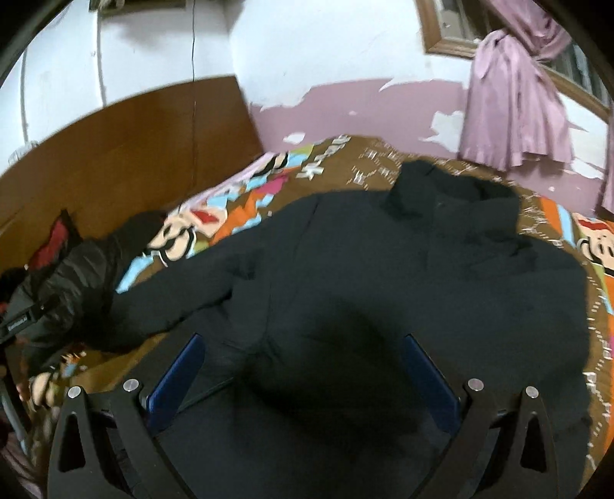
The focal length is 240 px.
Operator: Which is further off, the surface at column 284, row 436 or the surface at column 266, row 245?
Robot: the surface at column 266, row 245
Operator: Compared with the surface at column 213, row 135, is the surface at column 134, row 351 closer to the camera? Write 1 for yes and 0 for no.
Robot: 1
Operator: quick q: the surface at column 168, row 128 farther from cam than the surface at column 480, row 147? Write 1 for yes and 0 for no.
Robot: 1
Operator: What's the z-distance of the surface at column 276, row 354 from the camera? A rough figure will do.
Robot: around 19 centimetres
